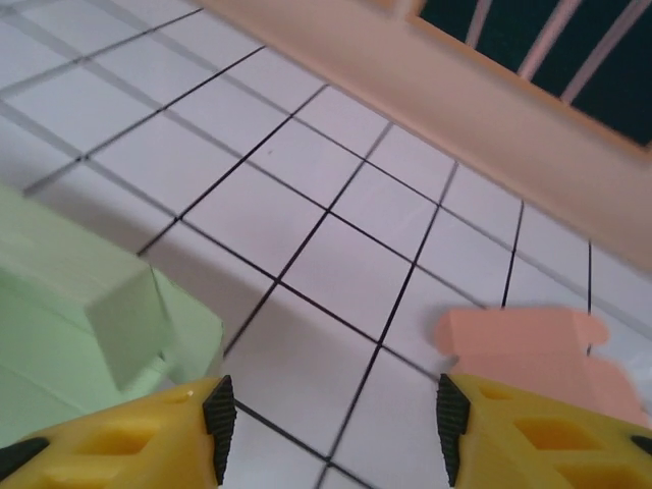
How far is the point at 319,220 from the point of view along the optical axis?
0.389m

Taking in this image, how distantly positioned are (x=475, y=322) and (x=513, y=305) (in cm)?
8.3

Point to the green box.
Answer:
(71, 326)

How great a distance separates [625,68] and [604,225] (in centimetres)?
20.1

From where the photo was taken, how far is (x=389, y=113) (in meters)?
0.549

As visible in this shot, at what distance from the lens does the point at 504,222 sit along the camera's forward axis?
48.2cm

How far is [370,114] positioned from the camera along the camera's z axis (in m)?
0.521

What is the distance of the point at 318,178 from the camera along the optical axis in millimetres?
422

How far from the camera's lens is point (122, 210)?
0.328m

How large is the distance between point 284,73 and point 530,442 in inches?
20.59

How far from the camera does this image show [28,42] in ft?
1.319

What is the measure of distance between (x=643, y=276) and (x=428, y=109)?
350mm

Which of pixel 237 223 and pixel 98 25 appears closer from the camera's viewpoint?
pixel 237 223

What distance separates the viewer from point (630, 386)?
14.55 inches

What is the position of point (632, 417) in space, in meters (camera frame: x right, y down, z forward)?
(0.274, 0.151, 0.357)

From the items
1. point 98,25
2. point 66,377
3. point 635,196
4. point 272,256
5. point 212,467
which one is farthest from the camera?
point 635,196

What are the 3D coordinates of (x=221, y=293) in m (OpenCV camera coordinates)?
(-0.081, 0.035, 0.314)

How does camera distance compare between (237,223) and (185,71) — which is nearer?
(237,223)
